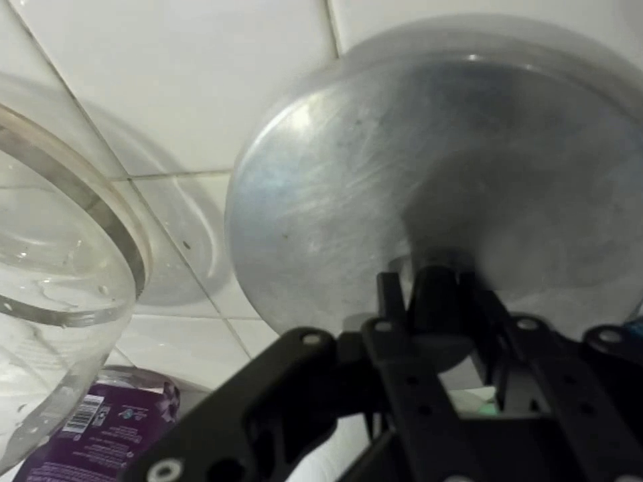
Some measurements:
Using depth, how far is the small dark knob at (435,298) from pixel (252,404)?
7.5 centimeters.
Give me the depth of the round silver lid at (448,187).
15.4 centimeters.
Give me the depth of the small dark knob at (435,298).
15.2 centimeters.
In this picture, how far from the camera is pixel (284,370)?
10.8 centimeters.
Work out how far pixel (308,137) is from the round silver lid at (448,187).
4.7 centimeters.
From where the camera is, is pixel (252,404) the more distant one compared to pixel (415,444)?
Yes.
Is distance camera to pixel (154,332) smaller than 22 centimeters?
No.
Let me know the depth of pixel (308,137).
15.3 centimeters.
